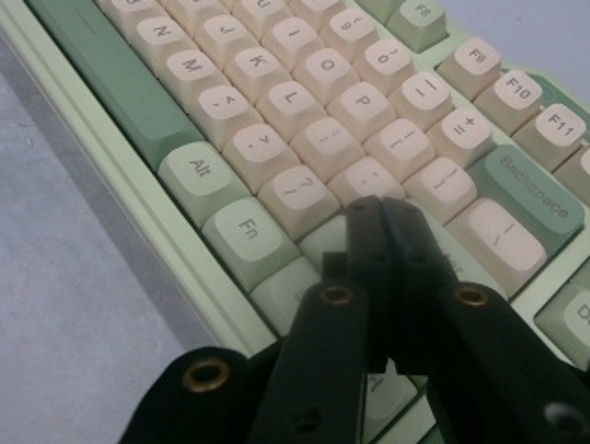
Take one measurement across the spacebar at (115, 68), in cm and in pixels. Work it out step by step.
Physical size: about 1.7 cm
Edge pixels: (91, 86), (134, 54)
Size in pixels = sqrt((134 - 91)^2 + (86 - 54)^2) = 54 px
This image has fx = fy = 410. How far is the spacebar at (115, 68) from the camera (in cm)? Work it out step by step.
Depth = focal length * physical size / size in pixels = 410 * 1.7 / 54 = 12.9 cm
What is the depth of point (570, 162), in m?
0.132
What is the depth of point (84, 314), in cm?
11.6
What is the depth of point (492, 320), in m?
0.065
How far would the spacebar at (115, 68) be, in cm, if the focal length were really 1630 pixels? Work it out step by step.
Depth = focal length * physical size / size in pixels = 1630 * 1.7 / 54 = 51.3 cm
